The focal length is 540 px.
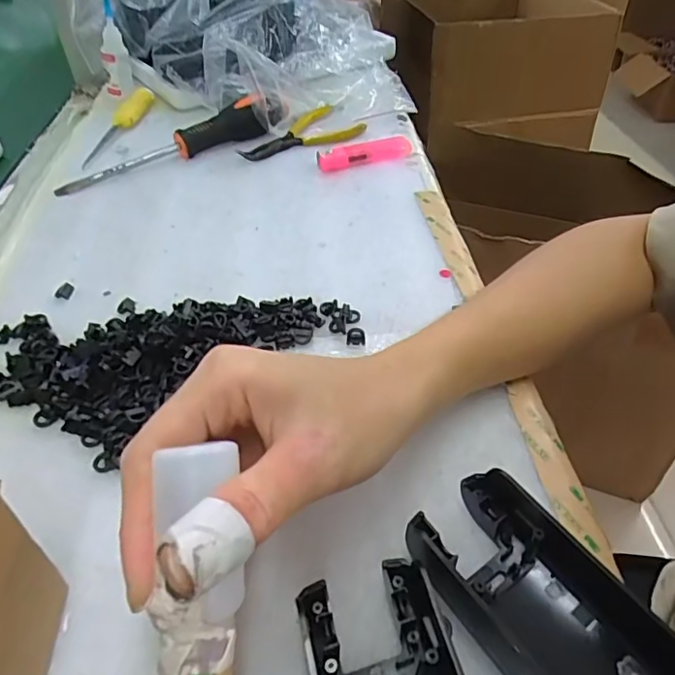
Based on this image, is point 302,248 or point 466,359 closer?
point 466,359

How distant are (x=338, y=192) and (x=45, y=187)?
0.224 m

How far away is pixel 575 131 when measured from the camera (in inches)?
45.46

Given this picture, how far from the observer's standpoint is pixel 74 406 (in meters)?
0.268

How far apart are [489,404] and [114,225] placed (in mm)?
286

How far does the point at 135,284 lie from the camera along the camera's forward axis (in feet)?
1.109

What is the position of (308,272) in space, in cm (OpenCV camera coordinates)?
(-1.7, -4.2, 34.2)

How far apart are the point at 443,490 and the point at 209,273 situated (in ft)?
0.655

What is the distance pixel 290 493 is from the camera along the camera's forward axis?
0.159 metres

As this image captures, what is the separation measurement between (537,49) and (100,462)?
1203mm

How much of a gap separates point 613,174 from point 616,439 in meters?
0.475

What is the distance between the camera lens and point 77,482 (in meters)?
0.243

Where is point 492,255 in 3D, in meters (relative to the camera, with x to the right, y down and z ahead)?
(0.223, -0.118, 0.756)

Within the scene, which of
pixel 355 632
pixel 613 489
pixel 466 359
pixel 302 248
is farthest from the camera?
pixel 613 489

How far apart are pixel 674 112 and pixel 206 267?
87.53 inches

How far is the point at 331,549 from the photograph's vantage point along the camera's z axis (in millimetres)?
215

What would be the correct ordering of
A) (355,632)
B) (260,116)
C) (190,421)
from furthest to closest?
1. (260,116)
2. (355,632)
3. (190,421)

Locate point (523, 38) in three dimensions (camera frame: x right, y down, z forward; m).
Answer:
(0.376, -0.606, 1.038)

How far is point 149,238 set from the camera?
0.376m

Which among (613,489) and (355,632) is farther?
(613,489)

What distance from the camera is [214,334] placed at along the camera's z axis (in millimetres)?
287

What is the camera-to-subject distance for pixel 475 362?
0.748 feet

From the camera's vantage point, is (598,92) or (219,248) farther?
(598,92)
